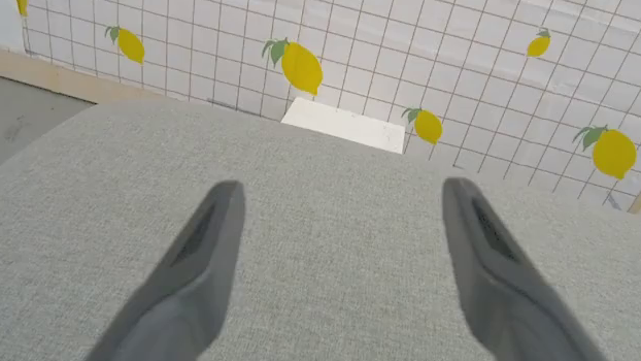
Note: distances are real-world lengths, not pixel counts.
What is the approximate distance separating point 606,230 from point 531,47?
1.734ft

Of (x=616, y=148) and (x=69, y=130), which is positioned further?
(x=616, y=148)

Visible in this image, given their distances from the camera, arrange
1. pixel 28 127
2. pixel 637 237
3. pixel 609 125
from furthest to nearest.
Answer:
1. pixel 28 127
2. pixel 609 125
3. pixel 637 237

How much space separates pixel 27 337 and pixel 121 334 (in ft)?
0.67

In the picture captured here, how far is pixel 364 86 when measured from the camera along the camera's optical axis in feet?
3.06

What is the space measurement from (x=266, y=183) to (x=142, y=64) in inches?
29.63

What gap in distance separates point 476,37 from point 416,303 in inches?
26.63

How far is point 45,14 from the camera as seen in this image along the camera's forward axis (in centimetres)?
98.8

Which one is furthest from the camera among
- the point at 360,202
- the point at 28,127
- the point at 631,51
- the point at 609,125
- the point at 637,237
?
the point at 28,127

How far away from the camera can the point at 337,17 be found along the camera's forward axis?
0.87 metres

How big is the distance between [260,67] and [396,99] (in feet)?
0.88

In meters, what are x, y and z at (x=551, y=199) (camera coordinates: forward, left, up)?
(0.434, -0.201, -0.016)

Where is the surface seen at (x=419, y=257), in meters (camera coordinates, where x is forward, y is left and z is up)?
(0.323, -0.064, -0.049)

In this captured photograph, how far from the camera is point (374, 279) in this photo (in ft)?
0.98

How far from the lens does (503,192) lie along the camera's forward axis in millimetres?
430

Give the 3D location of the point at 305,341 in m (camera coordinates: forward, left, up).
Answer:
(0.257, 0.008, -0.081)

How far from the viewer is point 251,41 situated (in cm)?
93.1

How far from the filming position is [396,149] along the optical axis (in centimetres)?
89.0

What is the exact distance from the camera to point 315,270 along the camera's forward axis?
299mm

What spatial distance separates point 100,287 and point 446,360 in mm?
186

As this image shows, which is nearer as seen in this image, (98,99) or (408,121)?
(408,121)

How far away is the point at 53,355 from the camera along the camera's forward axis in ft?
0.77

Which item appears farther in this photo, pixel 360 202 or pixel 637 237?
pixel 637 237
